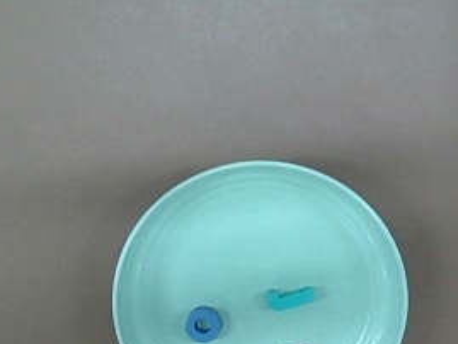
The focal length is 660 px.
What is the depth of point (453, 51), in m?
0.43
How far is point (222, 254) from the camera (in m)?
0.46
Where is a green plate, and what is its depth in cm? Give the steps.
Location: (242, 232)
Opposite edges: (113, 301), (407, 301)
Apparent size = 407 - 113 = 294 px
True size ≈ 19.7 cm
Depth = focal length * true size / apparent size = 660 * 19.7 / 294 = 44.2 cm
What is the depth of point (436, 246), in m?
0.46
